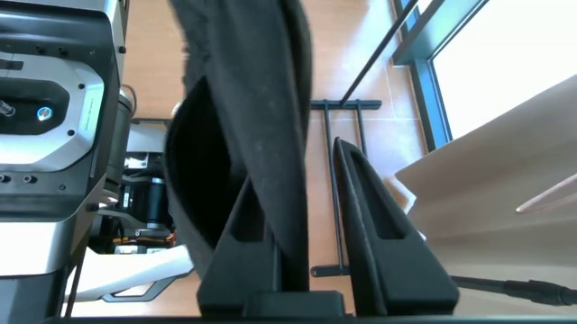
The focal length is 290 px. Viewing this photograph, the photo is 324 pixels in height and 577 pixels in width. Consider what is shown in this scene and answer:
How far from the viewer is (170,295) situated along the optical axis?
3.329 feet

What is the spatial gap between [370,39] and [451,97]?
505mm

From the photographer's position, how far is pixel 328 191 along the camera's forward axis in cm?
122.5

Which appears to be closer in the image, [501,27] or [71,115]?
[71,115]

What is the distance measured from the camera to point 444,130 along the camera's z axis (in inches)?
55.73

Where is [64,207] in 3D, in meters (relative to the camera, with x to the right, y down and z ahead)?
(-0.242, 0.048, 0.309)

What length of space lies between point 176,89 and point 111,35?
964 millimetres

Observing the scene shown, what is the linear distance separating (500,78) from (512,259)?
778mm

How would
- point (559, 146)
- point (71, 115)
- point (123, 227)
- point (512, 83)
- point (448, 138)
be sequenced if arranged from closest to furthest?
point (71, 115) → point (559, 146) → point (123, 227) → point (512, 83) → point (448, 138)

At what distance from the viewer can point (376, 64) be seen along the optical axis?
4.936 feet

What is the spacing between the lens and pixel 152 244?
85.9 centimetres

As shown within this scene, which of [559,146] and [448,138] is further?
[448,138]

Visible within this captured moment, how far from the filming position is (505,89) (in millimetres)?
1140

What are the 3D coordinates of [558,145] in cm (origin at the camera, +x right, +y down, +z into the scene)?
(66.4, -4.4, 69.8)

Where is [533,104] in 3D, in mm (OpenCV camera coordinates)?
(592, -141, 687)

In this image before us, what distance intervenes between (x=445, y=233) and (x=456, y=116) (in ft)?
2.048

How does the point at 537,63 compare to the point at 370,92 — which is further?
the point at 370,92

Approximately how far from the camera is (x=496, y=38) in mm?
1176

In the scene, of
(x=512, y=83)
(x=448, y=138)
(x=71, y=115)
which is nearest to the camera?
(x=71, y=115)

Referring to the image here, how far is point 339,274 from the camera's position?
3.576 ft

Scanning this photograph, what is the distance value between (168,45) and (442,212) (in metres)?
1.392

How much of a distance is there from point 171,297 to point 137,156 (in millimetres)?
512

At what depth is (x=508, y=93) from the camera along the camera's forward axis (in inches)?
44.54
